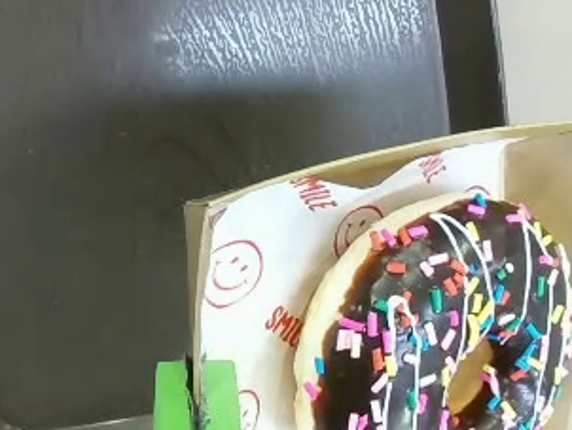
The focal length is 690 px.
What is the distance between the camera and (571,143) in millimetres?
184

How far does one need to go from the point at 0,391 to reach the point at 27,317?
0.047 metres

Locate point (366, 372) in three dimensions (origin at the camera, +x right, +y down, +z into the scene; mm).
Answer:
(19, 36, 156)

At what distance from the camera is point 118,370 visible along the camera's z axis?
32.8 cm

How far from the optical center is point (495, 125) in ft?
0.991

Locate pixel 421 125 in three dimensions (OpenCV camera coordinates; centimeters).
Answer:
(6.4, -4.2, 31.9)

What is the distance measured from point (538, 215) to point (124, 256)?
0.631 feet

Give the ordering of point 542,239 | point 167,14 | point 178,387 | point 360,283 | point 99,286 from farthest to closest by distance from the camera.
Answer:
1. point 99,286
2. point 167,14
3. point 542,239
4. point 360,283
5. point 178,387

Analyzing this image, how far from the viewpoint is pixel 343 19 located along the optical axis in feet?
0.979

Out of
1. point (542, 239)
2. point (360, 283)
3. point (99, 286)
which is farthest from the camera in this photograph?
point (99, 286)

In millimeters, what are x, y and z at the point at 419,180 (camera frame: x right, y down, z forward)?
(34, -8, 172)

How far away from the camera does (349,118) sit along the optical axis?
12.27 inches

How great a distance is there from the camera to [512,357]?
0.176 meters

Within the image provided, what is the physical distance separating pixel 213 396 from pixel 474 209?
0.268ft

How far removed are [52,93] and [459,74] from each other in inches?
7.29

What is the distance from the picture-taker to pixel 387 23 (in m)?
0.302

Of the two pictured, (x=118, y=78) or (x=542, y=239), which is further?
(x=118, y=78)

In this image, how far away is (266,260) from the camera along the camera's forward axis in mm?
154

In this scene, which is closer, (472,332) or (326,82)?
(472,332)

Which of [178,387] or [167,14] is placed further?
[167,14]

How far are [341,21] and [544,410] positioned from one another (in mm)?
189

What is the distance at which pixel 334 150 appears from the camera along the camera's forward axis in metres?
0.315

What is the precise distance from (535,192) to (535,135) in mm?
17
